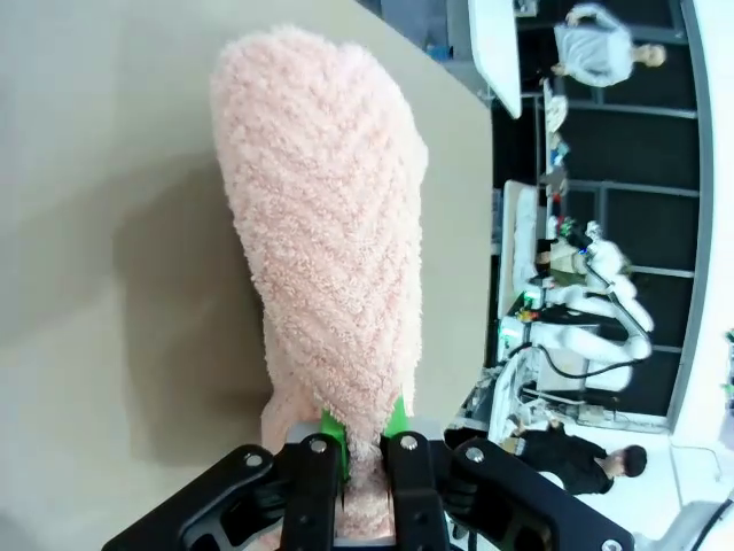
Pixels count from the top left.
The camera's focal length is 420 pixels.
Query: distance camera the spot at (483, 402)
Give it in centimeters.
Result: About 202.0 centimeters.
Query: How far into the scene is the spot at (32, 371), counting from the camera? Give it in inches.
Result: About 5.5 inches.
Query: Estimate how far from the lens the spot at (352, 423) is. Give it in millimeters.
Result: About 115 millimeters.
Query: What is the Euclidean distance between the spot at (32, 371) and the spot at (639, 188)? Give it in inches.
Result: About 186.8 inches.
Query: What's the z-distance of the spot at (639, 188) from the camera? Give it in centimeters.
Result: About 364.1 centimeters.
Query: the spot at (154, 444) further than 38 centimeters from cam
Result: No.
